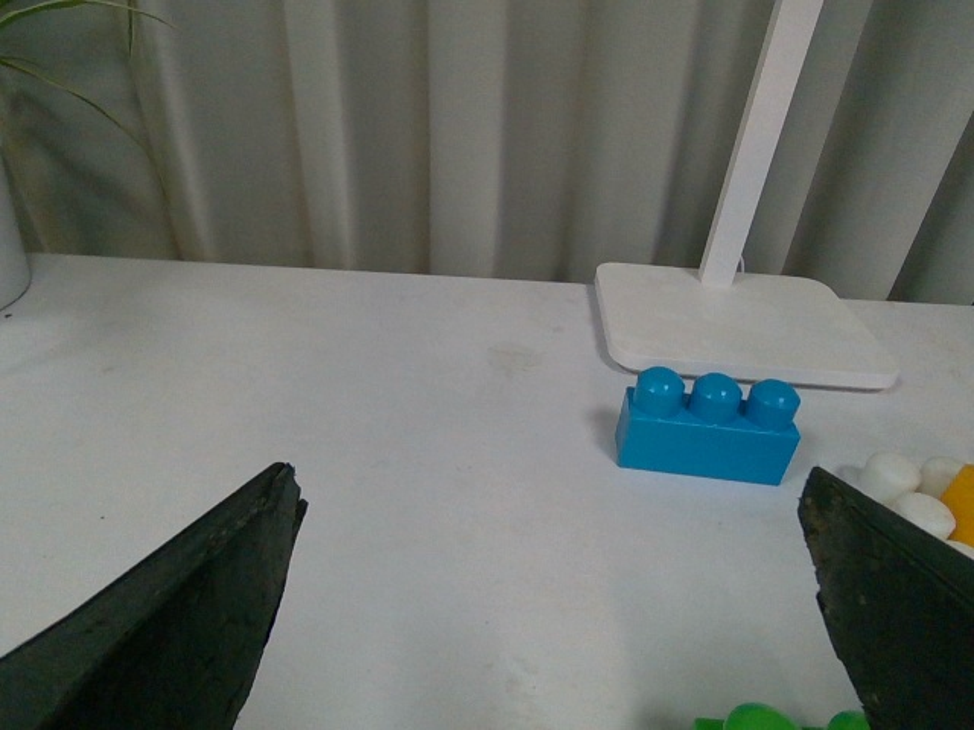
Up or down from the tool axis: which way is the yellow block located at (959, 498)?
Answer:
down
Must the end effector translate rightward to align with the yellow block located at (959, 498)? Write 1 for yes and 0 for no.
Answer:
1
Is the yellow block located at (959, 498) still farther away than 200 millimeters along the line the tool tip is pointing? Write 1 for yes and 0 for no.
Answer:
0
